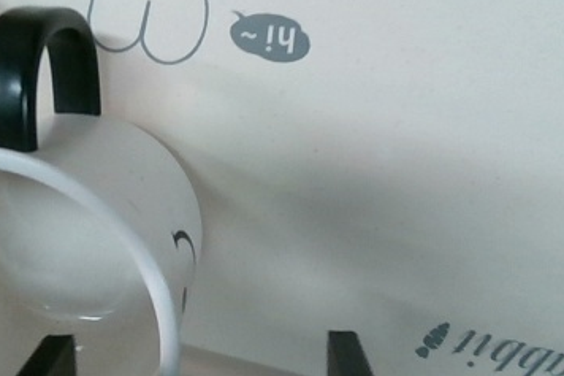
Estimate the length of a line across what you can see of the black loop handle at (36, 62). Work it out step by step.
True size ≈ 3.8 cm
Edge pixels: (36, 7), (36, 146)
Size in the image = 146 − 7 = 139 px
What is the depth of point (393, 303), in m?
0.233
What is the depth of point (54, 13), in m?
0.166
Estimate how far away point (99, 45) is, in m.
0.217
